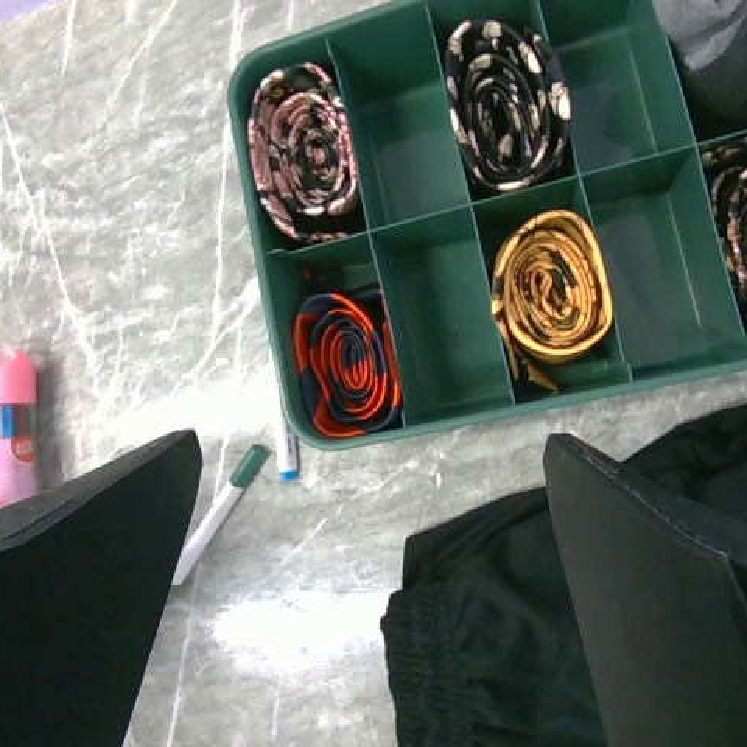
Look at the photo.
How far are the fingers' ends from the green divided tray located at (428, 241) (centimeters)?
26.3 centimetres
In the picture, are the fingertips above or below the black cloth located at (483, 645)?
above
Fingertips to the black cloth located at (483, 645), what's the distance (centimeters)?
25.6 centimetres
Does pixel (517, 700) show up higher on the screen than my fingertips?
no
